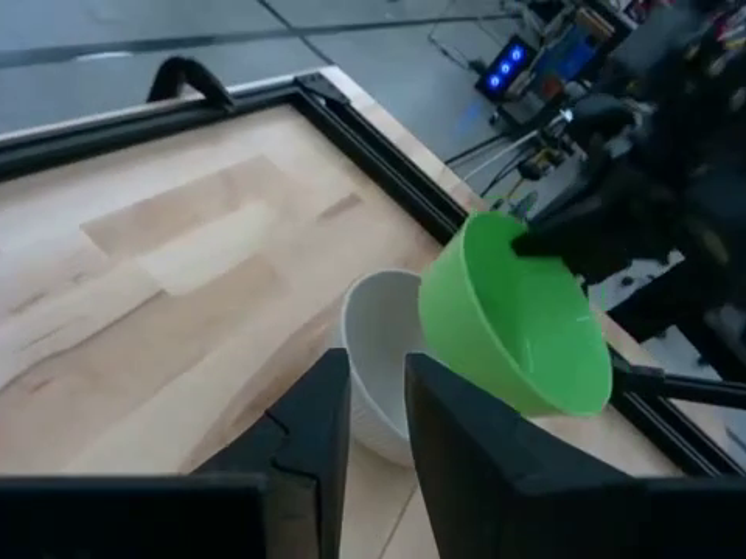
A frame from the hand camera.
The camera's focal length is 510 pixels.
* **the white bowl located at (x=381, y=336) lateral offset from jaws:** 28 mm to the right
* **the green bowl located at (x=508, y=325) lateral offset from jaws:** 100 mm to the right
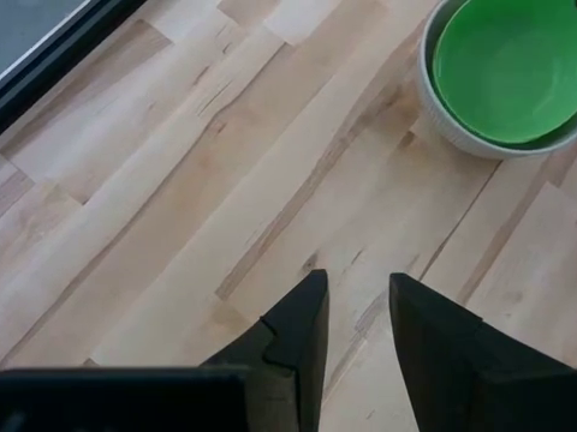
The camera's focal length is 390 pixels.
* **the pale grey-white bowl located at (x=573, y=131) lateral offset from jaws:** 182 mm to the right
* **the green bowl located at (x=517, y=59) lateral offset from jaws:** 158 mm to the right
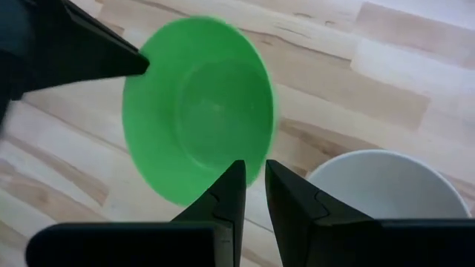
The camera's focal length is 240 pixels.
* **the green bowl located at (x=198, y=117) lateral offset from jaws:** 41 mm to the left
